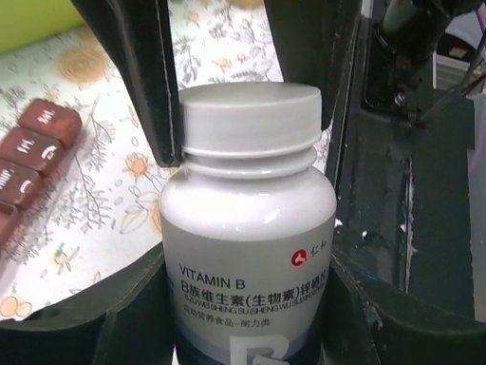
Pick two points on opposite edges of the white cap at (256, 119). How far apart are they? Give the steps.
Actual span ≈ 3.2 cm
Edges: (183, 119), (320, 119)
Apparent span = 320 - 183 = 137 px
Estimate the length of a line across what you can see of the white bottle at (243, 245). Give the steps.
Actual span ≈ 4.5 cm
Edges: (164, 245), (330, 245)
Apparent span = 330 - 164 = 166 px
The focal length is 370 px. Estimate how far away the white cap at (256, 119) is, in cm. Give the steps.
Distance from the camera = focal length · actual span / apparent span = 370 · 3.2 / 137 = 8.6 cm
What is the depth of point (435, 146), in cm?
34.7
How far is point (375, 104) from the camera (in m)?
0.354
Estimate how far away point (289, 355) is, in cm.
10.3
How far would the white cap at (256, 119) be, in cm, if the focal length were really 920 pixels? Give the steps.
Distance from the camera = focal length · actual span / apparent span = 920 · 3.2 / 137 = 21.5 cm
